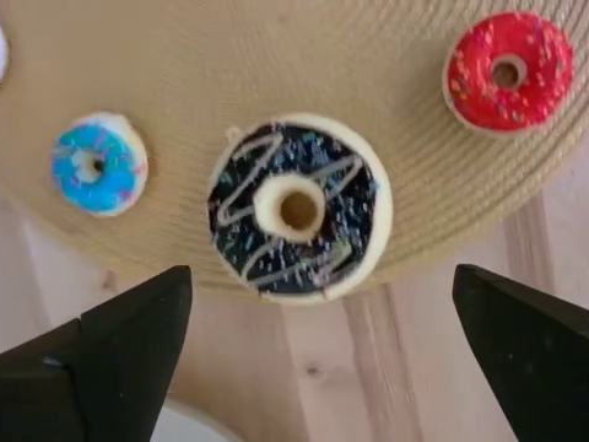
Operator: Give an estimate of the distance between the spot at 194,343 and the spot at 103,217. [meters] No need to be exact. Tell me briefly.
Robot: 0.08 metres
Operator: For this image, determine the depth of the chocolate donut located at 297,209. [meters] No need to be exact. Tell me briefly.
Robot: Roughly 0.18 metres.
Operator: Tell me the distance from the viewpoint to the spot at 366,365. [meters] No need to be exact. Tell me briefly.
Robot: Approximately 0.20 metres.
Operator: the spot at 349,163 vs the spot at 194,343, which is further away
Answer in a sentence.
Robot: My answer is the spot at 194,343.
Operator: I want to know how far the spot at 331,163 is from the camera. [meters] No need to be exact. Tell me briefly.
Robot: Roughly 0.16 metres from the viewpoint.
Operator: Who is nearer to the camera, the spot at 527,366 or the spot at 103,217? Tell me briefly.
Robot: the spot at 527,366
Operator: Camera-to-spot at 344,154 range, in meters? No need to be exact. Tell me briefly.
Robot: Close to 0.16 metres.
